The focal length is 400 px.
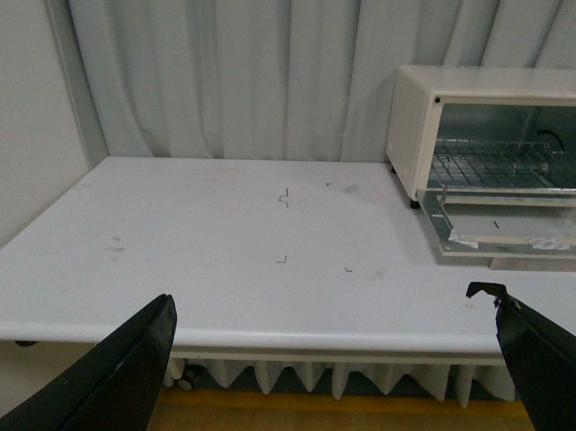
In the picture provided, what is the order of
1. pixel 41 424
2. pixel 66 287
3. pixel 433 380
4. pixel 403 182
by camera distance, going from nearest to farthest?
pixel 41 424, pixel 66 287, pixel 403 182, pixel 433 380

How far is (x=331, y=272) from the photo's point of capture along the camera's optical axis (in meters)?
0.508

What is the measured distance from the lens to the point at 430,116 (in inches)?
21.81

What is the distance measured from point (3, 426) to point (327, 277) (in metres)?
0.449

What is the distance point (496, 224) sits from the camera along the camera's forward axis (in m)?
0.568

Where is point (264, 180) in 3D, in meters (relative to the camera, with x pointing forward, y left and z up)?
(0.758, 0.044, 0.067)

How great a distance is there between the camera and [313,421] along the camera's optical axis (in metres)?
0.906

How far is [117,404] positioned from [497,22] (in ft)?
2.571

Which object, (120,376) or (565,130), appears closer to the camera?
(120,376)

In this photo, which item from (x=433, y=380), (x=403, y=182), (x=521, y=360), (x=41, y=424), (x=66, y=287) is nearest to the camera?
(x=41, y=424)

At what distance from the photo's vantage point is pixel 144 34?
70.2cm

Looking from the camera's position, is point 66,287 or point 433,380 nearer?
point 66,287

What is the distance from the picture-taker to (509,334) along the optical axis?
0.312ft

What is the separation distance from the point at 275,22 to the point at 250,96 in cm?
13.6

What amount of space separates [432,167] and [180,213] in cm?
42.5

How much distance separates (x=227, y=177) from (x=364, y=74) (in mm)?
318

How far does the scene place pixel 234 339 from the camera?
16.36 inches

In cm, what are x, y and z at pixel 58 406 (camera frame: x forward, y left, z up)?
(6.5, 3.8, -3.2)

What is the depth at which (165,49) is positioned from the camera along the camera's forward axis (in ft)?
2.317

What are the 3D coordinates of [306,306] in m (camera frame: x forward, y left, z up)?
(0.454, -0.021, -0.105)

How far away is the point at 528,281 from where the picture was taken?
49.6 centimetres

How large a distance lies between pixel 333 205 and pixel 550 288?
0.330m
